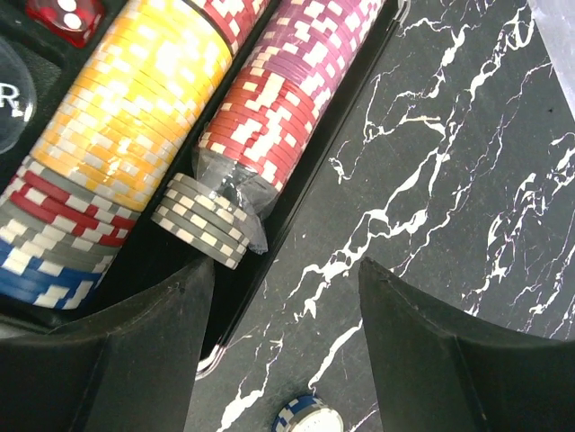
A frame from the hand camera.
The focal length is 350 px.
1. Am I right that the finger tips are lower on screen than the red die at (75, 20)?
Yes.
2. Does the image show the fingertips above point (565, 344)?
Yes.
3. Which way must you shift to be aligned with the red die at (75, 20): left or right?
I'd say left.
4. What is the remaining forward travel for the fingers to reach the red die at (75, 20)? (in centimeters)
4.4cm more.
